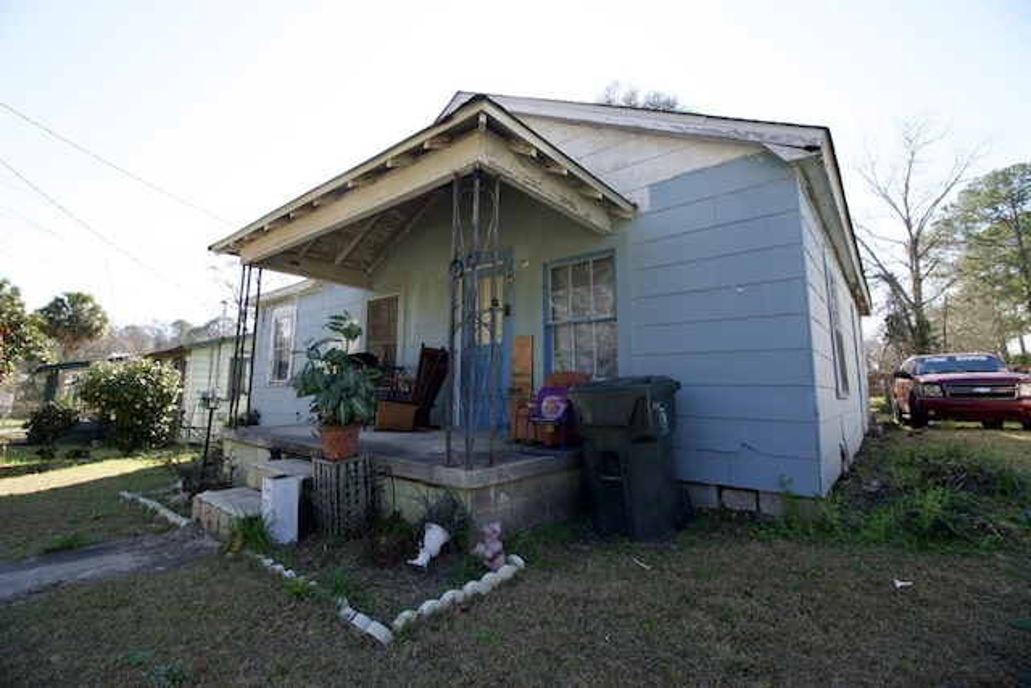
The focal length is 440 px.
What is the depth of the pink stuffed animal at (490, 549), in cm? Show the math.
Edges: (491, 522), (491, 571)
Physical span ≈ 30.5 cm
Span in pixels = 571 - 522 = 49 px
Distance from the camera = focal length · physical span / span in pixels = 440 · 30.5 / 49 = 273.9 cm
